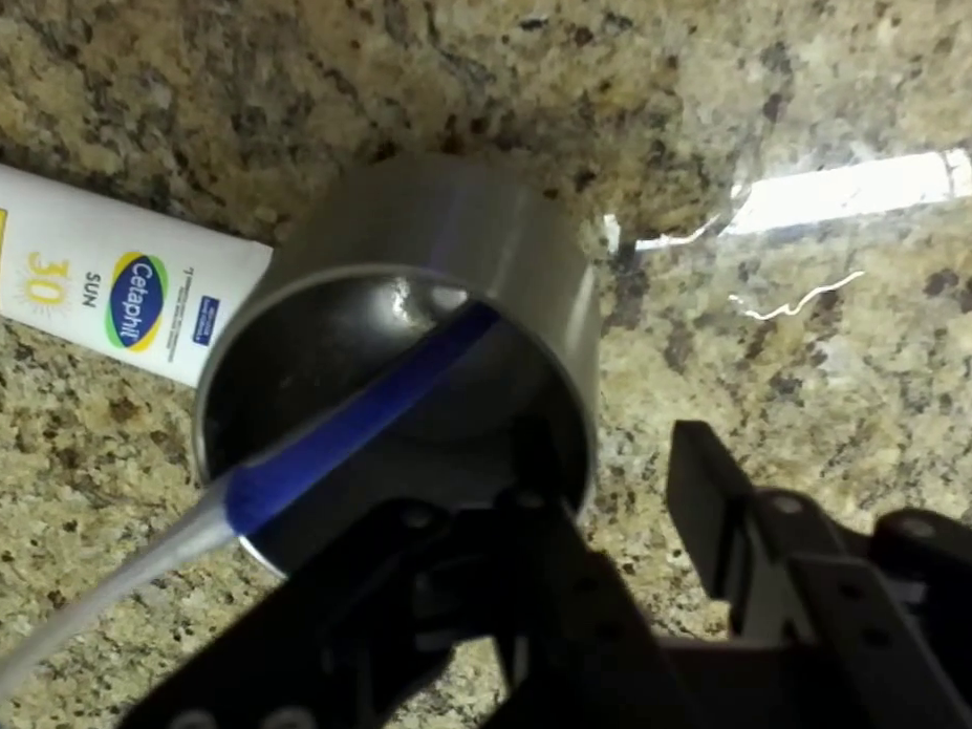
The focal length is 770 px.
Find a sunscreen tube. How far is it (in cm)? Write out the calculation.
Position in the image: (34, 241)
Endpoints: (1, 313), (43, 178)
Size in the image = sqrt((43 - 1)^2 + (313 - 178)^2) = 141 px
True size: about 4.7 cm
Depth = focal length * true size / size in the image = 770 * 4.7 / 141 = 25.7 cm
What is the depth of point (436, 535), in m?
0.12
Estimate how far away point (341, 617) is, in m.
0.10
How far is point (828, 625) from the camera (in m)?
0.09
